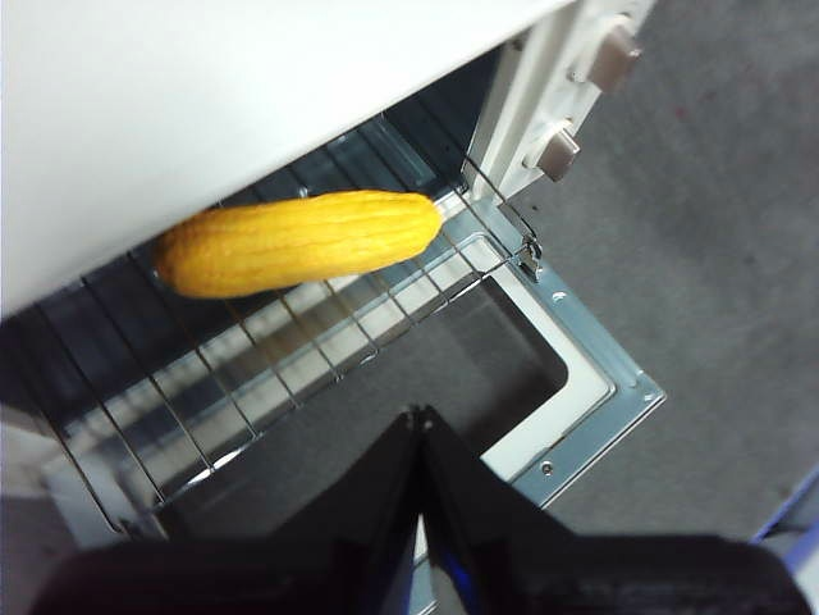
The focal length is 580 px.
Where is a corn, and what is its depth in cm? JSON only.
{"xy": [251, 249], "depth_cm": 25.6}
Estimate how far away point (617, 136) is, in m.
0.456
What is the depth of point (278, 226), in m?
0.261
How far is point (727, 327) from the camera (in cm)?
41.2
